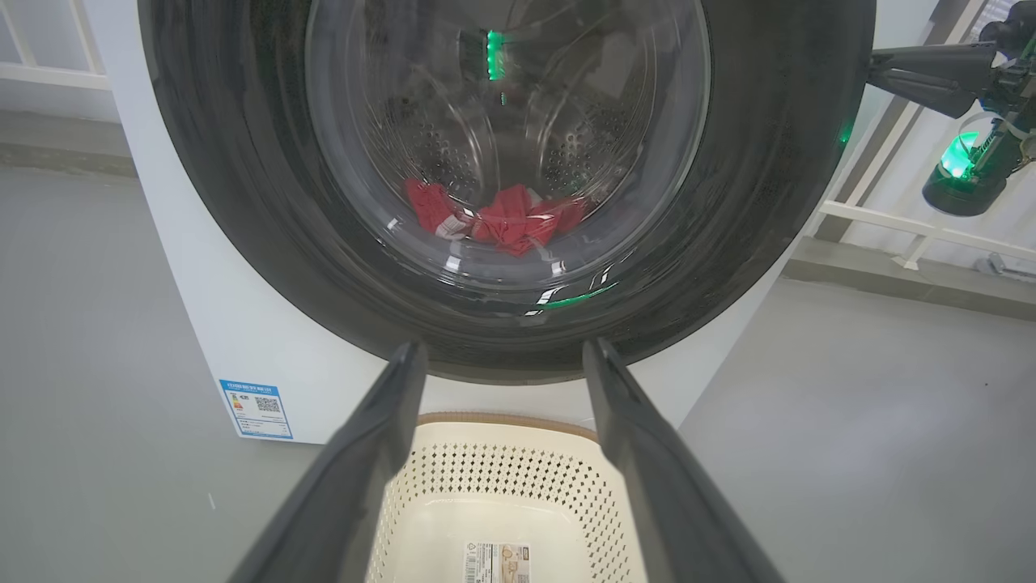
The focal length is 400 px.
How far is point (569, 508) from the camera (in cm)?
55.7
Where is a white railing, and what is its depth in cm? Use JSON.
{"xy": [87, 78], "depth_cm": 82.8}
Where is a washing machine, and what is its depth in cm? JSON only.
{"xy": [405, 199], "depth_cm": 39.8}
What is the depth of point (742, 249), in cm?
35.3
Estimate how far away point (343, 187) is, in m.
0.36
